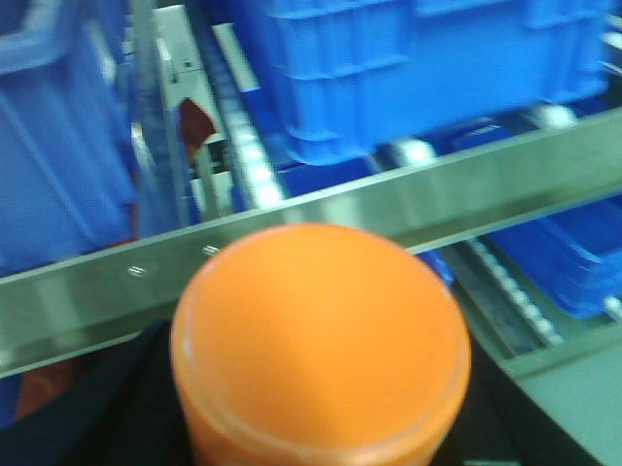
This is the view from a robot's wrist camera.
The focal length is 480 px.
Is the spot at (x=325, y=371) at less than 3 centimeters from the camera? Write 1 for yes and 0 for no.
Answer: 0
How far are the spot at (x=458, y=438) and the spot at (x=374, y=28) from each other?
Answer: 35 centimeters
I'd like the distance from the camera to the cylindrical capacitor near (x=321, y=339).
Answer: 8 centimeters
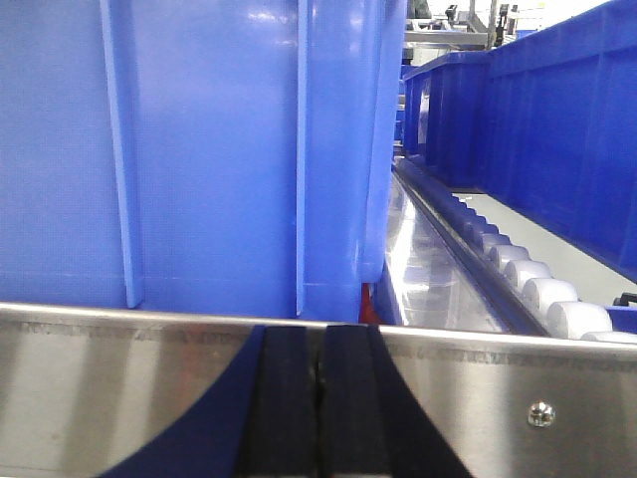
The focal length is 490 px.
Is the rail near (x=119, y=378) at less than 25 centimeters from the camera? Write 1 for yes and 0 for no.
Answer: 1
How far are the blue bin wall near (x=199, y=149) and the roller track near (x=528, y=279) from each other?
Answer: 28 centimeters
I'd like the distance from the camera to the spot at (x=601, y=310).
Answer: 31 centimeters
